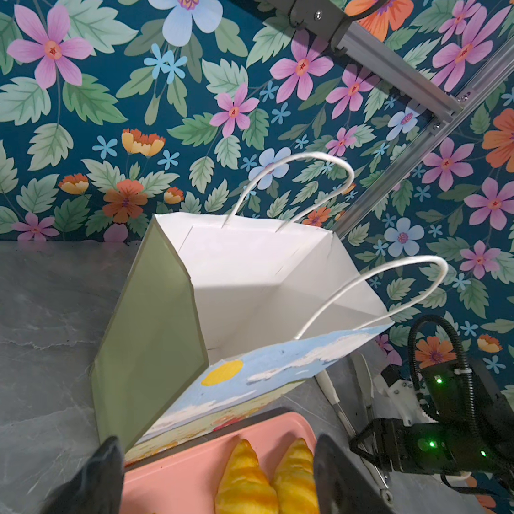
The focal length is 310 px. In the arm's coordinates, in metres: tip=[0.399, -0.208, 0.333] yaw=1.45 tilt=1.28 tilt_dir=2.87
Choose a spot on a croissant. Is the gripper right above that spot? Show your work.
Croissant: pixel (246, 494)
Spot straight below the gripper: below the image
Gap right in the image: about 0.172 m
Gap up in the image: about 0.053 m
Image right, in the arm's axes = (cos(yaw), sin(yaw)) = (cos(1.45), sin(1.45)) = (0.121, 0.993)
Image up, in the arm's axes = (-sin(yaw), cos(yaw)) = (-0.993, 0.121)
Move = gap right * image right + gap up * image up = 0.172 * (0.121, 0.993) + 0.053 * (-0.993, 0.121) = (-0.032, 0.177) m
New position = tip + move = (0.399, -0.208) + (-0.032, 0.177) = (0.367, -0.031) m
Distance to move = sqrt((-0.032)^2 + 0.177^2) = 0.180 m
Lined up (within 0.02 m)? 0.180 >= 0.02, so no
